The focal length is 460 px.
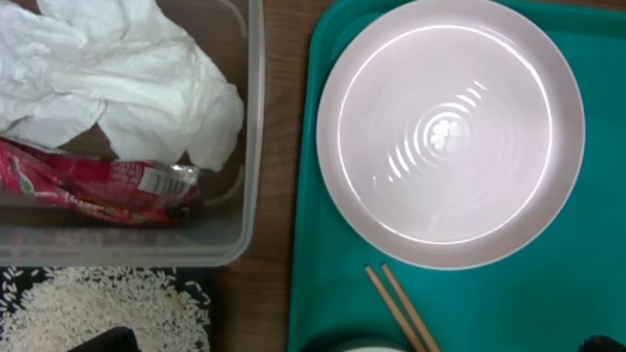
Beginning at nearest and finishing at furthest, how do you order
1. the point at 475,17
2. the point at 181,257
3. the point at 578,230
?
the point at 181,257 < the point at 475,17 < the point at 578,230

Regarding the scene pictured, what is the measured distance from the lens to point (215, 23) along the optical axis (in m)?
0.328

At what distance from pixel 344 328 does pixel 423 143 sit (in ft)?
0.488

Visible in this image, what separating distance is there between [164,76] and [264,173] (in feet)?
0.298

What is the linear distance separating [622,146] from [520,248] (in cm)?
11.5

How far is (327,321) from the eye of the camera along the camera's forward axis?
0.336 m

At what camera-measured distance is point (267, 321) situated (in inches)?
13.42

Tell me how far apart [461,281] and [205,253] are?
7.63 inches

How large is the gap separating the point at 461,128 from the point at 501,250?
3.63 inches

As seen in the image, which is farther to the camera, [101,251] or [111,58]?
[111,58]

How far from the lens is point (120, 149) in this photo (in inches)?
12.89

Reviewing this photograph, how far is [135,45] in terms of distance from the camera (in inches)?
12.04

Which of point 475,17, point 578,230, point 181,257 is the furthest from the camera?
point 578,230

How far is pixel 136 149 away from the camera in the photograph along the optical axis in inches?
12.84

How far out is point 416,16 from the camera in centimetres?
30.3

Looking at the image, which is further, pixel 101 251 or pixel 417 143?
pixel 417 143

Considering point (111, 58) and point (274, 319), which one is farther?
point (274, 319)

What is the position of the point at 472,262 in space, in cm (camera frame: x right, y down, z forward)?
(11.3, 6.2, 31.2)

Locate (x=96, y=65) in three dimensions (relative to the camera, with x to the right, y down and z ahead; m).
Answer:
(-0.135, -0.069, 0.304)

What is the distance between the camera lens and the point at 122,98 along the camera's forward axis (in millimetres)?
309

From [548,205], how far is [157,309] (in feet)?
0.952

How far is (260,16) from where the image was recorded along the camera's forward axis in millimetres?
234

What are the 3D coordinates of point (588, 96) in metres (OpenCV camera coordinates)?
(0.204, -0.060, 0.320)
